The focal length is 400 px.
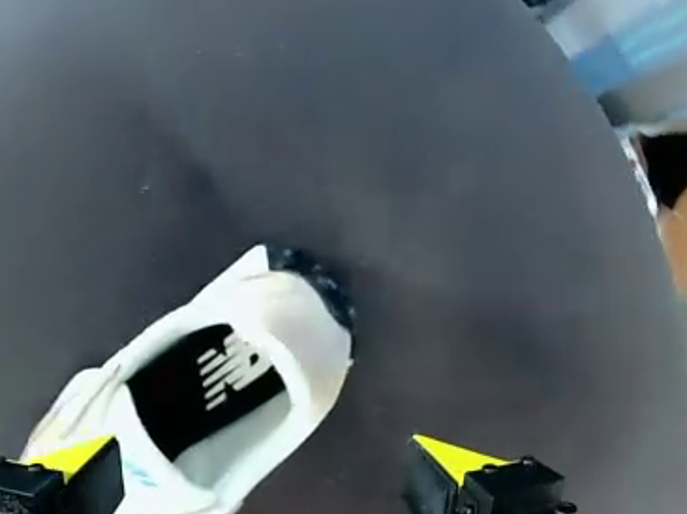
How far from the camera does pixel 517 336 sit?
270 mm

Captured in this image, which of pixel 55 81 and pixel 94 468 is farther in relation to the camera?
pixel 55 81

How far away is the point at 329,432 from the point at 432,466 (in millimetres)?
173

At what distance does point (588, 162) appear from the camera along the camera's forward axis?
0.28 m

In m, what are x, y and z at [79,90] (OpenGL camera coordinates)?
(-0.186, 0.130, -0.227)

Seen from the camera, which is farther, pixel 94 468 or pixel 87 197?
pixel 87 197

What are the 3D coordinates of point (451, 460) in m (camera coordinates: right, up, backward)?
(0.030, -0.051, -0.092)

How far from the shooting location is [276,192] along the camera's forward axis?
247 mm

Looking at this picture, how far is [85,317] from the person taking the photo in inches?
8.97

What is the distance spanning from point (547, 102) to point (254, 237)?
0.837 ft

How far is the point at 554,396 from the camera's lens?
27.6 cm

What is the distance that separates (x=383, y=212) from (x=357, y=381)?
0.11m

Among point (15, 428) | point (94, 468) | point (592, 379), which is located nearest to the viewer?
point (94, 468)

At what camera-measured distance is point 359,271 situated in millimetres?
254

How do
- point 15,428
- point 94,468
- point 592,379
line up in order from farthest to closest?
point 592,379 > point 15,428 > point 94,468

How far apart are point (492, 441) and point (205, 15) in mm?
382

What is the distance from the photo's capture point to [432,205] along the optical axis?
261 millimetres

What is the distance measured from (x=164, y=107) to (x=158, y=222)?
0.264 feet

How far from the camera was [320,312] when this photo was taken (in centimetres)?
15.8

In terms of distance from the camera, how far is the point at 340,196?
252 mm

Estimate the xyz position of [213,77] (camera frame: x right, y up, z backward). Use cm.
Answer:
(-8.3, 12.5, -24.1)

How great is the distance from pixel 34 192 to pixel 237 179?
15.5 centimetres

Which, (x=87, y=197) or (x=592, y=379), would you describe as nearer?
(x=87, y=197)
